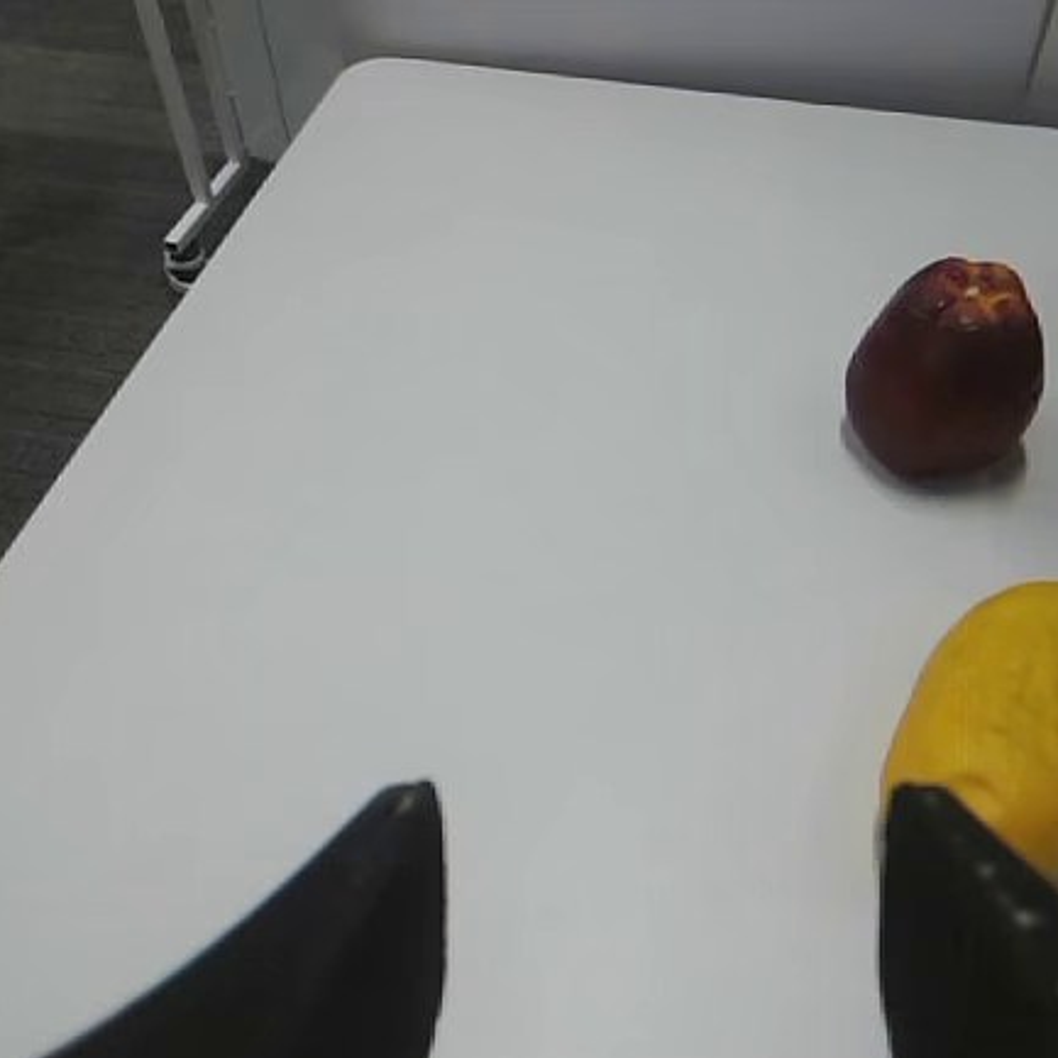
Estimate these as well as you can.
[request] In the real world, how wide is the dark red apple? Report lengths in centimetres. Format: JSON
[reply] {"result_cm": 7.0}
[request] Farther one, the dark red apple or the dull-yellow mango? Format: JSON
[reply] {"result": "dark red apple"}
